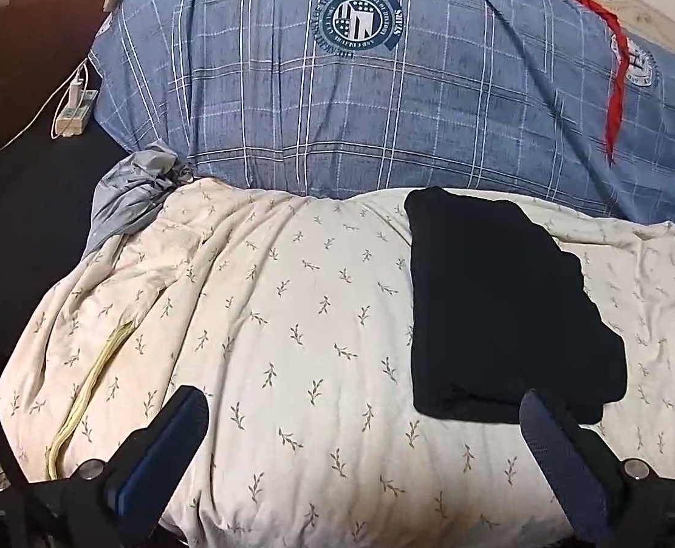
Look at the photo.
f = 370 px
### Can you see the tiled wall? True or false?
false

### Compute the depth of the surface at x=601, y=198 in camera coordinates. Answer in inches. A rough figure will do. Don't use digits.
twenty-four inches

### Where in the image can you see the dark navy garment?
x=500, y=304

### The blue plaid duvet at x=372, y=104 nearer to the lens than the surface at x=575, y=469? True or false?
false

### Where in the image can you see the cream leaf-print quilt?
x=281, y=329

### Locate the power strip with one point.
x=73, y=110

